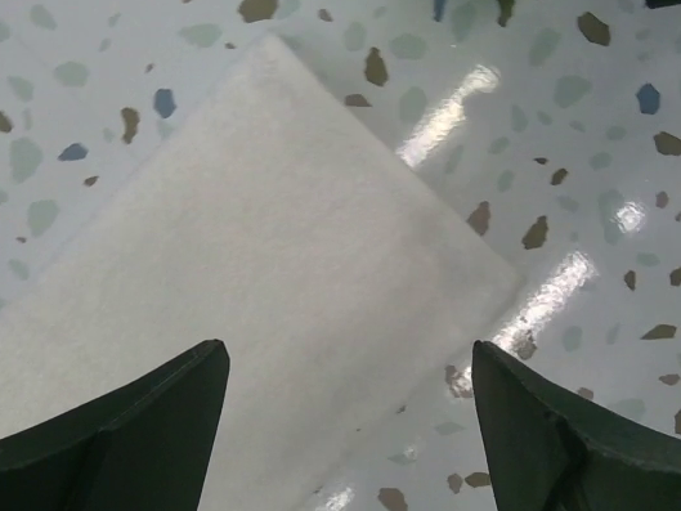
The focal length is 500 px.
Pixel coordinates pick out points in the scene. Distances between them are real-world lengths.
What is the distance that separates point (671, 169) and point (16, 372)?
36.5 cm

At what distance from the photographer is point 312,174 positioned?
0.27 metres

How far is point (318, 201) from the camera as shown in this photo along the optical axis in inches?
10.44

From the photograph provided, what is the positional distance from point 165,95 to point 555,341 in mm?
243

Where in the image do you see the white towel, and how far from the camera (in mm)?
(277, 277), 267 mm

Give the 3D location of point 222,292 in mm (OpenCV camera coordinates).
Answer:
(-62, 20, 271)

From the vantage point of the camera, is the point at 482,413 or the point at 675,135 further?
the point at 675,135

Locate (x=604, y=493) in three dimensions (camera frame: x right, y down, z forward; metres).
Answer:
(0.034, 0.031, 0.062)

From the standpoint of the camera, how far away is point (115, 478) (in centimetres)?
8.5

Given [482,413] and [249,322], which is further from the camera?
[249,322]

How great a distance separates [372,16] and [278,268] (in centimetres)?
14.1

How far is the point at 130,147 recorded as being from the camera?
0.28 metres

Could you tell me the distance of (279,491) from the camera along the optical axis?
0.873ft

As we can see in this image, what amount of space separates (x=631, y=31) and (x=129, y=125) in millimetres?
267

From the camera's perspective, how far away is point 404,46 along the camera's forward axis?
261 millimetres

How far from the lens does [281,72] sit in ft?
0.88

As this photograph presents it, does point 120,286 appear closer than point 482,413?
No

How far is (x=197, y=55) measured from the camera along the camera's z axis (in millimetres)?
273
